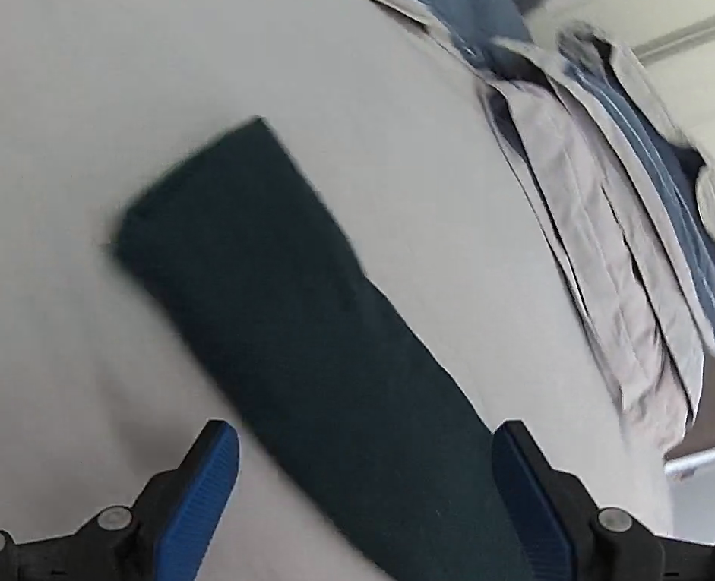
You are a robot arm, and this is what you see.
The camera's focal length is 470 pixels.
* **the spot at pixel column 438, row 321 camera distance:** 0.281 meters.
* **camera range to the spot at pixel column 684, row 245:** 0.652 meters.
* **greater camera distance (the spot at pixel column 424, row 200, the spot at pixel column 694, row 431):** The spot at pixel column 694, row 431.
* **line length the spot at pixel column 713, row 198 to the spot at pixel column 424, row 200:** 0.743 meters.
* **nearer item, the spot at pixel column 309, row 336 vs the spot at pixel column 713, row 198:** The spot at pixel column 309, row 336.
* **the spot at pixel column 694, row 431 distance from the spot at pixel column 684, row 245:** 2.601 meters.
